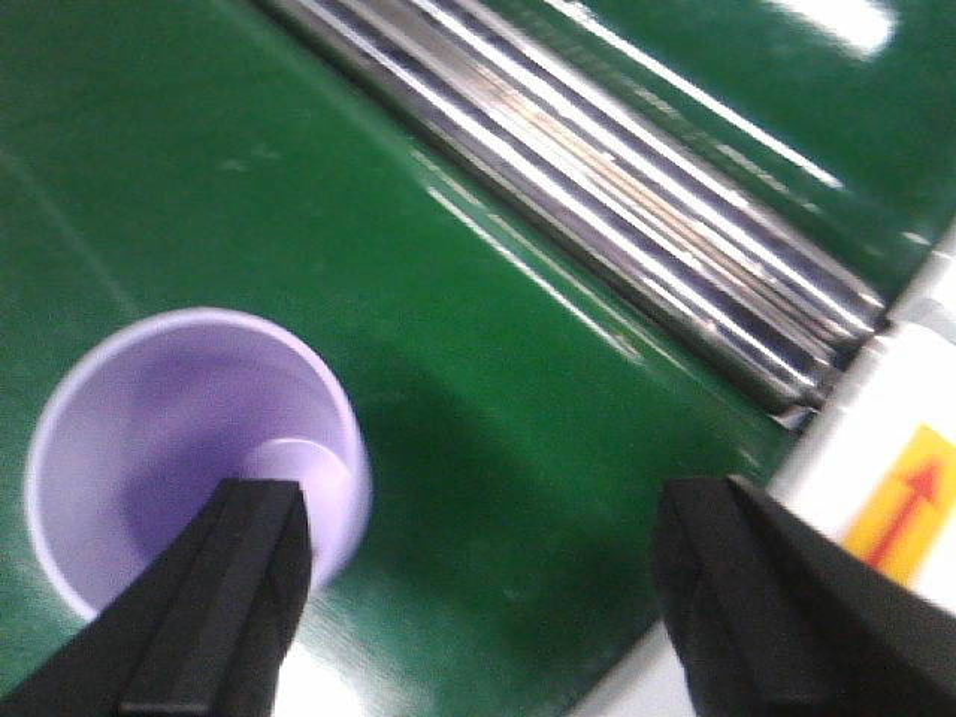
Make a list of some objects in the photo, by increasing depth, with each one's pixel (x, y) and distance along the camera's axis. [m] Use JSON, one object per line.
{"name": "purple cup", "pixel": [133, 441], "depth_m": 0.213}
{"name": "metal rail", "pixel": [681, 242], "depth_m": 0.314}

